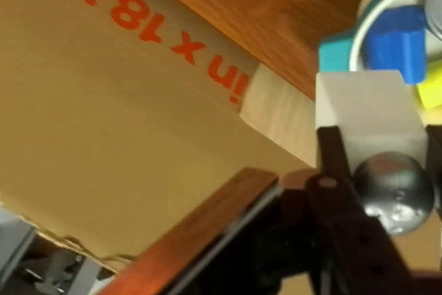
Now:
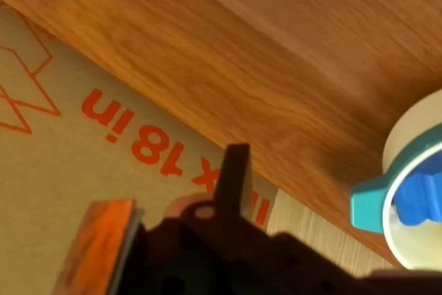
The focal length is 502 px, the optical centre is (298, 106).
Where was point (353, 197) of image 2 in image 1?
[320, 48]
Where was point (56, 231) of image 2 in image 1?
[36, 78]
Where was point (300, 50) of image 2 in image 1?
out of view
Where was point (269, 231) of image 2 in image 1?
[249, 104]
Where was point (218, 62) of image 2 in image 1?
out of view
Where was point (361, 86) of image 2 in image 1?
out of view
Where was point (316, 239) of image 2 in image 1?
[296, 117]
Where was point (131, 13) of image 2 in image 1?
out of view
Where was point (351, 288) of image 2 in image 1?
on the gripper
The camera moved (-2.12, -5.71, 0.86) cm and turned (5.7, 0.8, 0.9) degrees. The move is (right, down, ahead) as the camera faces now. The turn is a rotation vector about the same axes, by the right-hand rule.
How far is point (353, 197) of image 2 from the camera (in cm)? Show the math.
Match in image 1: (320, 48)
Lens distortion: small
With the camera's turn undone = (320, 48) rotated by (-5.7, -0.8, -0.9) degrees = (312, 98)
Parallax in y = 98 - 197 = -99 px
Pixels from centre = 98 - 106 = -8 px
Depth = (focal length × move down - pixels from centre × move ahead) / parallax = (502 × (-5.71) - (-8) × 0.86) / (-99) = (-2866.42 - (-6.88)) / (-99) = -2859.54 / (-99) = 28.9 cm
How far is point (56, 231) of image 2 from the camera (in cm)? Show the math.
Match in image 1: (36, 78)
Lens distortion: small
With the camera's turn undone = (36, 78) rotated by (-5.7, -0.8, -0.9) degrees = (27, 132)
Parallax in y = 132 - 231 = -99 px
Pixels from centre = 132 - 106 = 26 px
Depth = (focal length × move down - pixels from centre × move ahead) / parallax = (502 × (-5.71) - 26 × 0.86) / (-99) = (-2866.42 - 22.36) / (-99) = -2888.78 / (-99) = 29.2 cm
